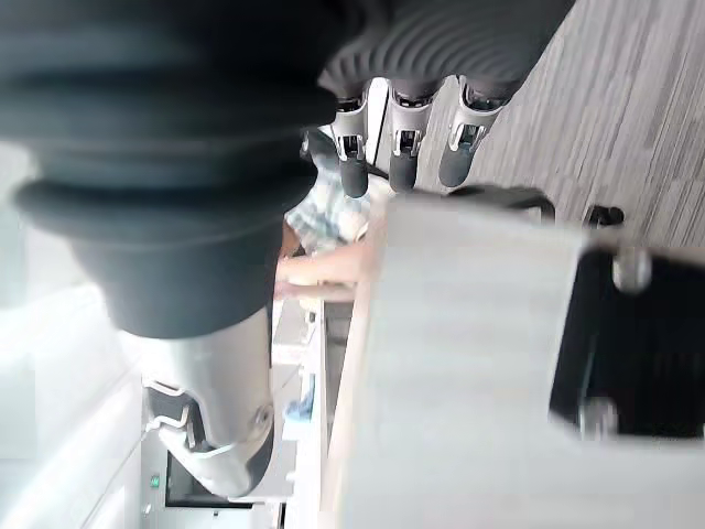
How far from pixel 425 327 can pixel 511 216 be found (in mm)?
46

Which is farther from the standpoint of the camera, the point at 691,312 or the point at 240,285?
the point at 691,312

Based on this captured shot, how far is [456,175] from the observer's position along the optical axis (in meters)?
0.151

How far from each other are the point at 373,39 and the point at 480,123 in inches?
2.59

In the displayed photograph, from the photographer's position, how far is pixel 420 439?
11.9cm

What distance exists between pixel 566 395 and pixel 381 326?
7.0cm

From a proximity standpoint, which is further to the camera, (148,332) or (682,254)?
(682,254)

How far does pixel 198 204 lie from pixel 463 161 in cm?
11.3

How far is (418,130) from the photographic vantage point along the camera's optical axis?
0.418 ft

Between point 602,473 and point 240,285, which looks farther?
point 602,473

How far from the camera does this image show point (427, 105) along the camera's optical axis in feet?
0.387

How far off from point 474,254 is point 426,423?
6.0cm

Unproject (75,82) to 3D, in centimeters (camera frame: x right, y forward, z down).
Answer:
(-3.4, 4.5, -2.6)

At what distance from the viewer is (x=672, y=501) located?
0.122m

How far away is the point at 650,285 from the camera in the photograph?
0.120m

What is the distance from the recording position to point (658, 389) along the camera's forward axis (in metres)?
0.124

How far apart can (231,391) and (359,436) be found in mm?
46

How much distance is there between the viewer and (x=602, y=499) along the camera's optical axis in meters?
0.126

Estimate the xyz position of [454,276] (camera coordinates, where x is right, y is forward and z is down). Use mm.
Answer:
(39, 113, -2)

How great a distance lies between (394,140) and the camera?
0.456 feet

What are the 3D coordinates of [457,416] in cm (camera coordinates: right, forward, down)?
(4.2, 12.0, 4.6)
